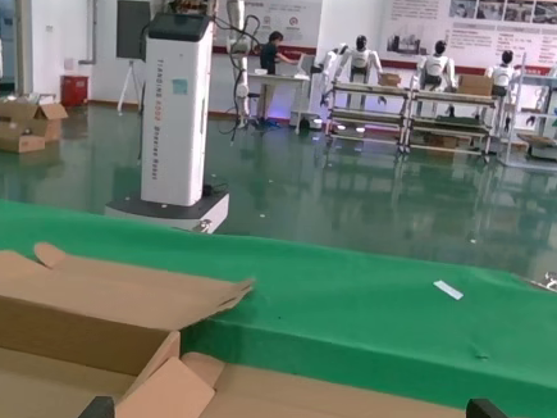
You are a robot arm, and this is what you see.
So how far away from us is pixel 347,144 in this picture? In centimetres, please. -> 592.6 cm, roughly.
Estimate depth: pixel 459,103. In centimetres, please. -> Estimated at 574.9 cm.
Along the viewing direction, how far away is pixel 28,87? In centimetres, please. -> Approximately 602.0 cm.
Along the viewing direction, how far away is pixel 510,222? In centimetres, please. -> I'd say 370.7 cm.
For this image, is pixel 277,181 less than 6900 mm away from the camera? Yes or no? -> yes
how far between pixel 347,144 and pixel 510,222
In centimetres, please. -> Best guess: 253.2 cm.
